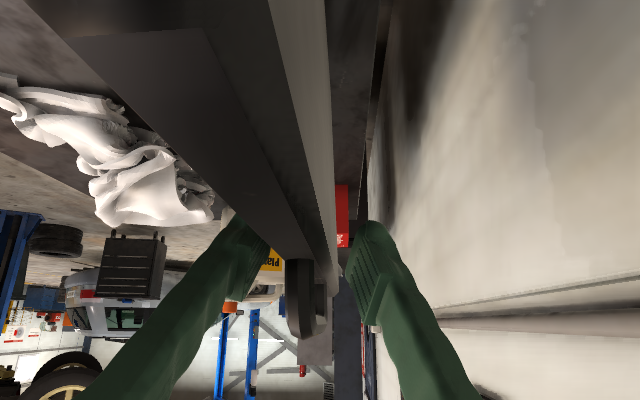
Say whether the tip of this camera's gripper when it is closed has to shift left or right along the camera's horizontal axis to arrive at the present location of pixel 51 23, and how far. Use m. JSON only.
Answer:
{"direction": "left", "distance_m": 0.020}

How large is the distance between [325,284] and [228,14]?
22.2 cm

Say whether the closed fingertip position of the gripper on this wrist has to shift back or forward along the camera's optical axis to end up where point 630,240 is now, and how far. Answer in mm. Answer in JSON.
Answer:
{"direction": "forward", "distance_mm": 68}

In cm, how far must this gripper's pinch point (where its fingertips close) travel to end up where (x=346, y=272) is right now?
2.2

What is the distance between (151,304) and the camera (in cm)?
681.7

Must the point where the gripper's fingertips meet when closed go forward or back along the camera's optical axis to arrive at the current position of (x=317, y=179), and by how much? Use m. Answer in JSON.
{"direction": "back", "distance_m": 0.075}

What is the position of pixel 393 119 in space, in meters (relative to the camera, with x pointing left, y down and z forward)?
(-0.281, -0.307, 1.407)

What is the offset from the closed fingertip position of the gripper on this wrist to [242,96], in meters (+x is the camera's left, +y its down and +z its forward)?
(0.005, -0.032, -0.133)

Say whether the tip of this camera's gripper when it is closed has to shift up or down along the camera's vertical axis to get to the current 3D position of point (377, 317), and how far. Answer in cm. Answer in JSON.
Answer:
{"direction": "down", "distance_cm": 2.6}

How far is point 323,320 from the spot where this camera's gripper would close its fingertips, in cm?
5.7

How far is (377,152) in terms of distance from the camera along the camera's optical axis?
2095mm

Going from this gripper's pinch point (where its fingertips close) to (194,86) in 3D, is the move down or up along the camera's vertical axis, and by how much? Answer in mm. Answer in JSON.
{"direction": "up", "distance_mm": 32}

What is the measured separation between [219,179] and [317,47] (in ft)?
0.308

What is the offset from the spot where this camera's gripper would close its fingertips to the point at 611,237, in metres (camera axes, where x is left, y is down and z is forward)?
(-0.211, 0.007, 0.086)

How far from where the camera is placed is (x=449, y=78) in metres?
0.658

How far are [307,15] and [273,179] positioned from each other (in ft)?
0.164

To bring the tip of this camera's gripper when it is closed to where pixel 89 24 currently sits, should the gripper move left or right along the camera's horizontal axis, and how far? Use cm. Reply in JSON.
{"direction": "left", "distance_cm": 1.6}

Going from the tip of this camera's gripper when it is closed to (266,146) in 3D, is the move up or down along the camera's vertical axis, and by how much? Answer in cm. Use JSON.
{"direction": "up", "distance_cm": 2.8}

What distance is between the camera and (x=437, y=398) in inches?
3.79

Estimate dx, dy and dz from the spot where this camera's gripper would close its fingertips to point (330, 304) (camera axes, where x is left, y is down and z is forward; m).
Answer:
(-0.133, 1.271, 4.375)
